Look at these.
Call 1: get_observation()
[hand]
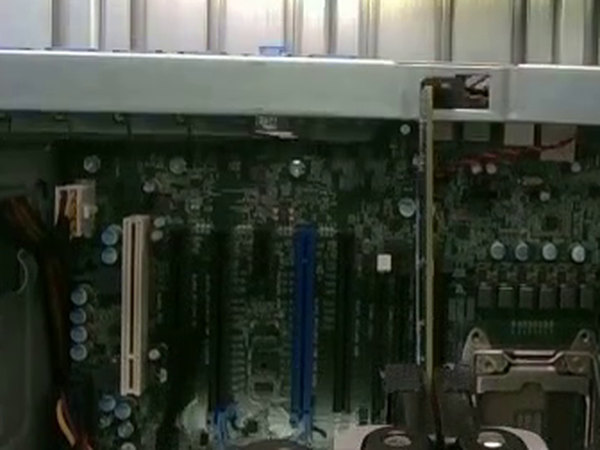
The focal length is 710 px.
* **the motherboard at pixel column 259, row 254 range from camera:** 353 millimetres
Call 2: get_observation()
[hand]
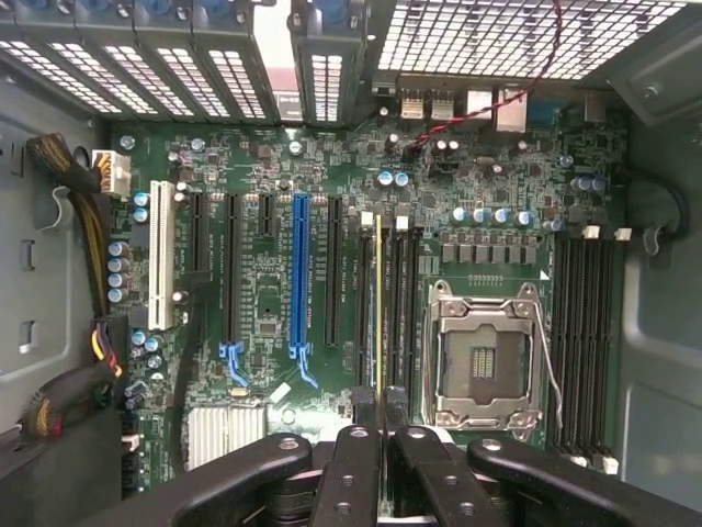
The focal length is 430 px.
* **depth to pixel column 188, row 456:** 262 millimetres
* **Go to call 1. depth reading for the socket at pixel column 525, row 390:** 352 millimetres
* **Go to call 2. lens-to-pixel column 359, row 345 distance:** 267 millimetres
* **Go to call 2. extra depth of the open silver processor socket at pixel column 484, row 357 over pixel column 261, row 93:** 58 millimetres
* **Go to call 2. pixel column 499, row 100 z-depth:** 240 millimetres
